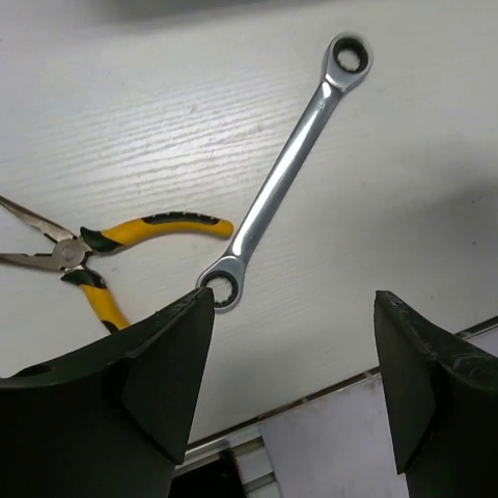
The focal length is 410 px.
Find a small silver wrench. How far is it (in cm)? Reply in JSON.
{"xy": [340, 78], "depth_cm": 30.9}
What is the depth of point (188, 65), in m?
0.286
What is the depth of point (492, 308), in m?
0.350
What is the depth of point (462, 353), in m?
0.087
